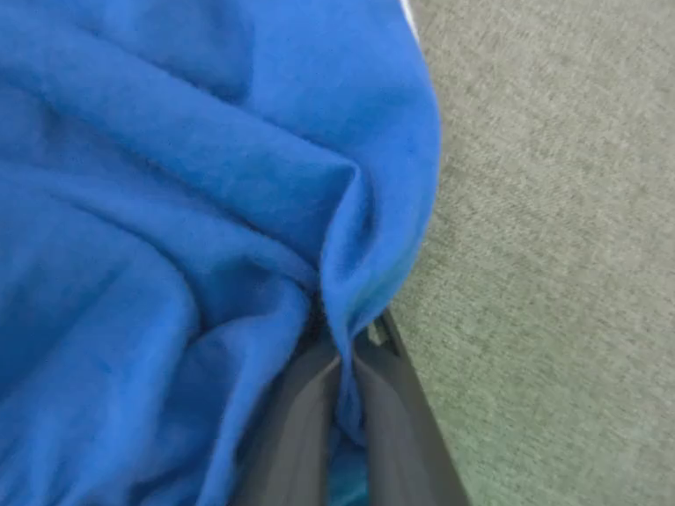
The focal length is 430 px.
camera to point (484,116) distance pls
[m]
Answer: 0.113 m.
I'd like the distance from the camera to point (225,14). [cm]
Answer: Roughly 9.5 cm from the viewpoint.
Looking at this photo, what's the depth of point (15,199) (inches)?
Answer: It's 3.0 in away.
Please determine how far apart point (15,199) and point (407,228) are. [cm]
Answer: Roughly 7.1 cm.
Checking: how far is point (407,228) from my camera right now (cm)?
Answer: 8.3 cm from the camera.
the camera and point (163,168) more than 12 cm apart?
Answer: No.
